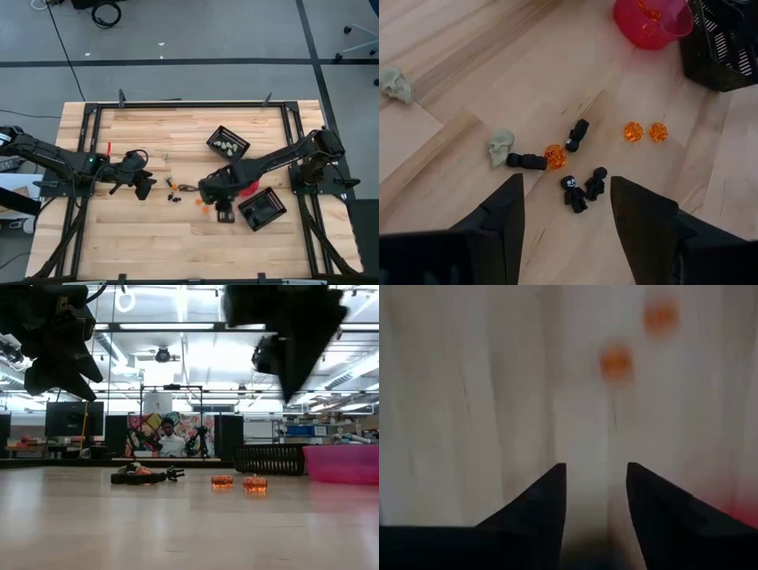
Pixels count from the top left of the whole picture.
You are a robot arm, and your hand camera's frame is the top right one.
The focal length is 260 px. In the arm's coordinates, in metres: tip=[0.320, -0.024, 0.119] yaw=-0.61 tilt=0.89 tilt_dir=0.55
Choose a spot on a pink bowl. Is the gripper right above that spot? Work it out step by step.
Pink bowl: at (651, 22)
Spot straight below the gripper: (503, 226)
Error right in the image ≈ 0.159 m
Error up in the image ≈ 0.261 m
Image right, in the arm's axes = (cos(yaw), sin(yaw)) = (cos(-0.61), sin(-0.61)) = (0.820, -0.573)
Image up, in the arm's axes = (-sin(yaw), cos(yaw)) = (0.573, 0.820)
Move = error right × image right + error up × image up = 0.159 × (0.820, -0.573) + 0.261 × (0.573, 0.820) = (0.280, 0.123) m
Target = tip + move = (0.320, -0.024) + (0.280, 0.123) = (0.600, 0.099) m
Distance to move = √(0.280² + 0.123²) = 0.306 m
Lined up (within 0.02 m)? 0.306 ≥ 0.02, so no
